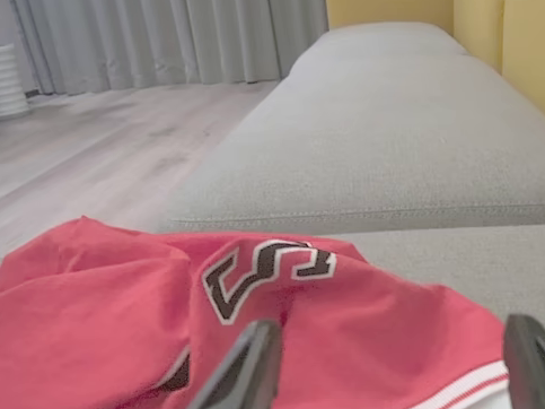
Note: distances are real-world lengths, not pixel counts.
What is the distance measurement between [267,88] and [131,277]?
3.43 meters

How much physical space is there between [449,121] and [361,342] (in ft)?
2.07

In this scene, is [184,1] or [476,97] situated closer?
[476,97]

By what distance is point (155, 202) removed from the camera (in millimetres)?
1802

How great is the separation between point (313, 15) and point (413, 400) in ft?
12.23

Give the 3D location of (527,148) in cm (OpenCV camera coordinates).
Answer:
(31.7, -7.4, 66.8)

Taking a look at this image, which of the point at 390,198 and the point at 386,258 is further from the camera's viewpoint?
the point at 390,198

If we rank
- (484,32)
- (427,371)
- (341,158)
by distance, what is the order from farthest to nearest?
(484,32)
(341,158)
(427,371)

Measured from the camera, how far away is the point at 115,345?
0.22 meters

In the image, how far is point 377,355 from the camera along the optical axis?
216 millimetres

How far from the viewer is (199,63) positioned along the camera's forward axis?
155.19 inches

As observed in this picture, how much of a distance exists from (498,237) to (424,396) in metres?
0.24

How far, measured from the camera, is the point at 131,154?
238.8cm

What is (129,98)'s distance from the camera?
373.8cm

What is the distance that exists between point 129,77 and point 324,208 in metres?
3.69

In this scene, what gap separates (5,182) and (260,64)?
202.2 centimetres

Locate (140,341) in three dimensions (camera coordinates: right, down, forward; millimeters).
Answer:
(-49, 52, 216)

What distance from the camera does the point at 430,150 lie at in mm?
676

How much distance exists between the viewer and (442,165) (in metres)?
0.64

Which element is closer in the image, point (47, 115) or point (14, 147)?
point (14, 147)

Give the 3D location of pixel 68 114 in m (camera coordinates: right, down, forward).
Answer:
(-1.086, -0.470, 3.403)

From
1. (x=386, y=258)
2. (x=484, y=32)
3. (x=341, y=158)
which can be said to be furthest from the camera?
(x=484, y=32)

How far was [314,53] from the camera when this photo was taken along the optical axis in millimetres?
2070
